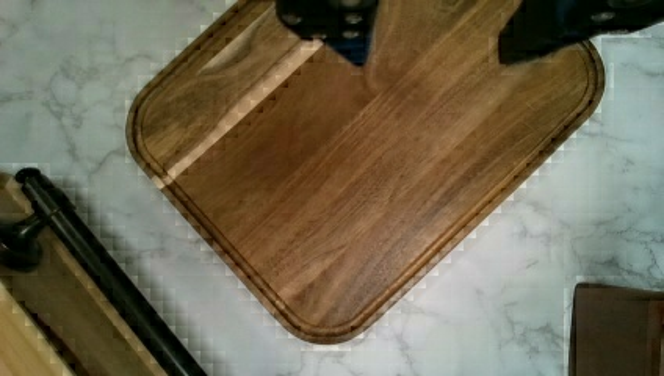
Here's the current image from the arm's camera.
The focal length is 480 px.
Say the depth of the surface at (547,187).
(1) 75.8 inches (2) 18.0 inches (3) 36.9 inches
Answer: (2)
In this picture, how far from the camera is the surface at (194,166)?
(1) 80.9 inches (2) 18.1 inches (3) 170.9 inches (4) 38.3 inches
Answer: (2)
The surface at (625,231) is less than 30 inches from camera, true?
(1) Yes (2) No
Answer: (1)
